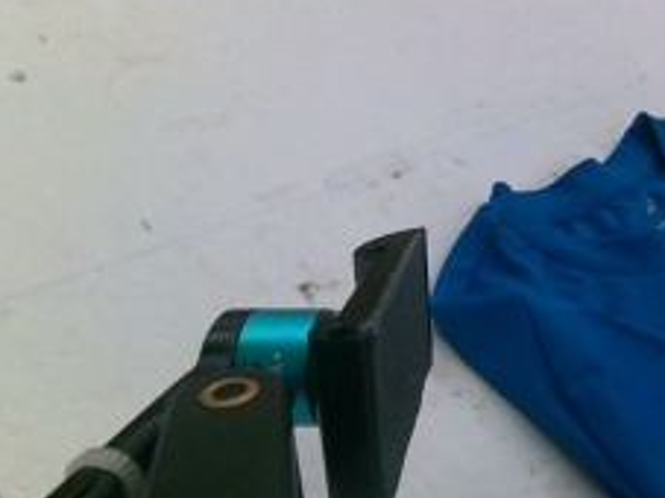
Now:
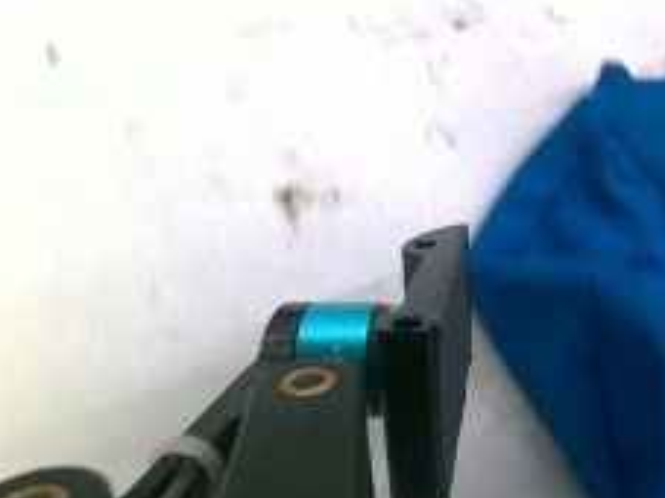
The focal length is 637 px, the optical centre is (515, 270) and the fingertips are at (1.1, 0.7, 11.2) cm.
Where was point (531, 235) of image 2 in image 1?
[466, 290]
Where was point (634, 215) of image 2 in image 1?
[526, 271]
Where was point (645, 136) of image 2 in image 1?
[528, 224]
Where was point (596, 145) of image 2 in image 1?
[495, 232]
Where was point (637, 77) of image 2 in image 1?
[518, 191]
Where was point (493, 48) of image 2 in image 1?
[421, 186]
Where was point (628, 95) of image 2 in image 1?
[512, 200]
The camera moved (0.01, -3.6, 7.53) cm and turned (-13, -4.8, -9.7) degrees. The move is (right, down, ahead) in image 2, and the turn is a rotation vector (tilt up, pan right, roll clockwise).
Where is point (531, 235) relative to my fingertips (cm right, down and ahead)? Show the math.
In image 1: (466, 290)
Lens distortion: small
Without the rotation = (466, 290) rotated by (13, 4.8, 9.7) degrees = (529, 140)
Disparity in y = 140 − 235 = -95 px
Pixels from centre = 140 − 270 = -130 px
Depth = (focal length × move down − pixels from centre × move ahead) / disparity = (637 × (-3.6) − (-130) × 7.53) / (-95) = (-2293.2 − (-978.9)) / (-95) = -1314.3 / (-95) = 13.8 cm
Right of the camera = (x − centre x) × depth / focal length = (531 − 515) × 13.8 / 637 = 0.3 cm
Down from the camera = (y − centre y) × depth / focal length = (235 − 270) × 13.8 / 637 = -0.8 cm
From the fingertips = (right, down, depth) − fingertips = (0.3, -0.8, 13.8) − (1.1, 0.7, 11.2) = (-0.8, -1.5, 2.6) cm
Between the fingers? no
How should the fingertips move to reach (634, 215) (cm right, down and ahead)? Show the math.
In image 1: (526, 271)
Lens distortion: small
Without the rotation = (526, 271) rotated by (13, 4.8, 9.7) degrees = (593, 131)
Disparity in y = 131 − 215 = -84 px
Pixels from centre = 131 − 270 = -139 px
Depth = (focal length × move down − pixels from centre × move ahead) / disparity = (637 × (-3.6) − (-139) × 7.53) / (-84) = (-2293.2 − (-1046.67)) / (-84) = -1246.53 / (-84) = 14.8 cm
Right of the camera = (x − centre x) × depth / focal length = (634 − 515) × 14.8 / 637 = 2.8 cm
Down from the camera = (y − centre y) × depth / focal length = (215 − 270) × 14.8 / 637 = -1.3 cm
From the fingertips = (right, down, depth) − fingertips = (2.8, -1.3, 14.8) − (1.1, 0.7, 11.2) = (1.7, -2.0, 3.6) cm
Between the fingers? no
